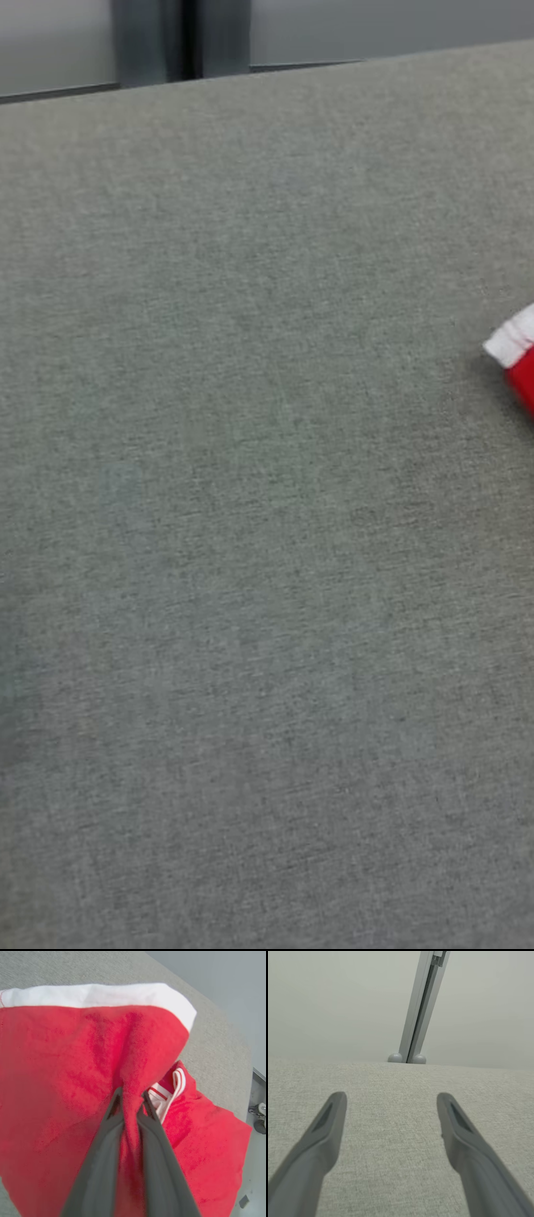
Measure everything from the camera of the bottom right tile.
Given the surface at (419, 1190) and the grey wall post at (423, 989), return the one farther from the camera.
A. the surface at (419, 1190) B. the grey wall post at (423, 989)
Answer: B
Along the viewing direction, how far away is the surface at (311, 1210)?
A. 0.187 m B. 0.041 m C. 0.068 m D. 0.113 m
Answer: C
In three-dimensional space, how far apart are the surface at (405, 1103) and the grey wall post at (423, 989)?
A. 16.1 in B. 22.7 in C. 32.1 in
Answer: A
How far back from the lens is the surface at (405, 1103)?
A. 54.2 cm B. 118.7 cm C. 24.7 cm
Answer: C
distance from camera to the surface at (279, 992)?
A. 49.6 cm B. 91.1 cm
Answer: A
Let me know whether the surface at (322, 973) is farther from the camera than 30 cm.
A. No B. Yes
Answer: B
